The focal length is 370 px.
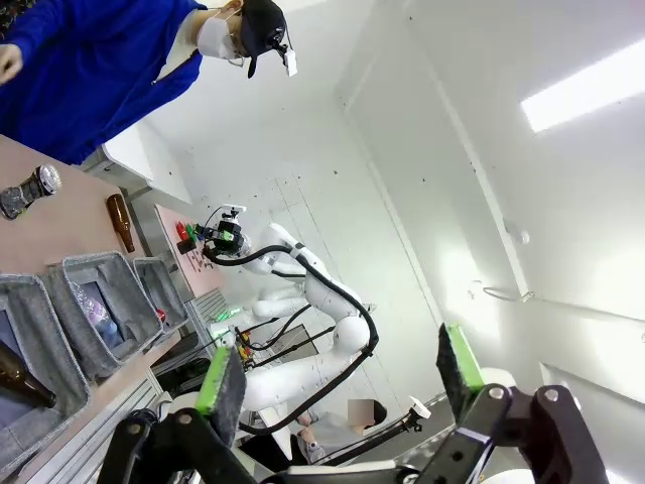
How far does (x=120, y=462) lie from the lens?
7.1 centimetres

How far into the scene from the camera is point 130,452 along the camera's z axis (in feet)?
0.246

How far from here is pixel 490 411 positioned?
0.081 metres

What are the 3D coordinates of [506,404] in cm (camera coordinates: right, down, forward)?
(4.9, 4.2, 8.3)

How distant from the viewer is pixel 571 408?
7.4cm

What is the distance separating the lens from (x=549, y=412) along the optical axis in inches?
2.98

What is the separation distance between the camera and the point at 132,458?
73mm

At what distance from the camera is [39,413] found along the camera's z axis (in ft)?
1.076

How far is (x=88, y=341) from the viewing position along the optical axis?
1.490 feet

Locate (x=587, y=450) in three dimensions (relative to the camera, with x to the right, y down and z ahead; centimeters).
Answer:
(6.5, 5.0, 6.3)

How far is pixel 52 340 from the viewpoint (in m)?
0.377
